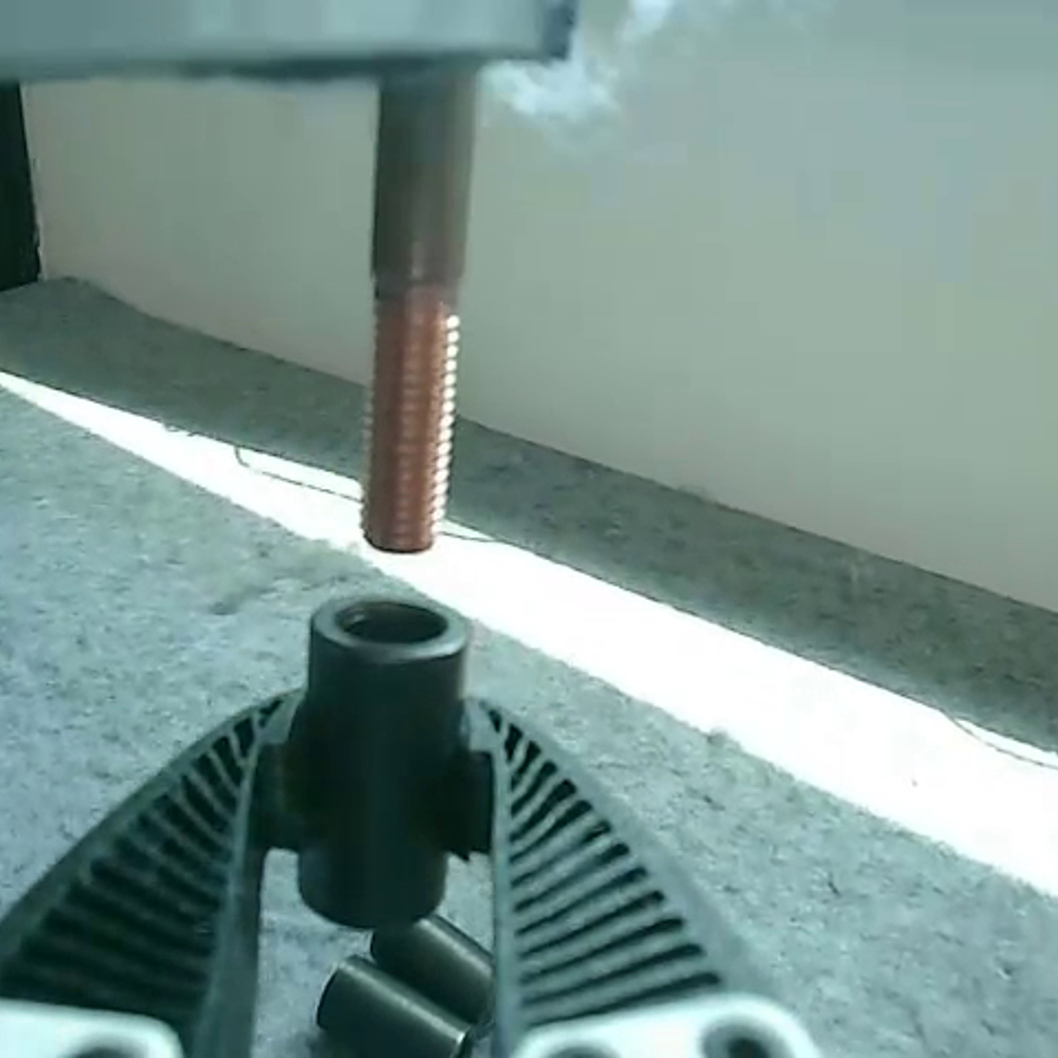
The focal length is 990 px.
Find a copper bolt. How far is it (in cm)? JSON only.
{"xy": [424, 109], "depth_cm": 9.2}
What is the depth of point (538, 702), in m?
0.353
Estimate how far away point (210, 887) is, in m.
0.091
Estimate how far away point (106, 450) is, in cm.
50.9
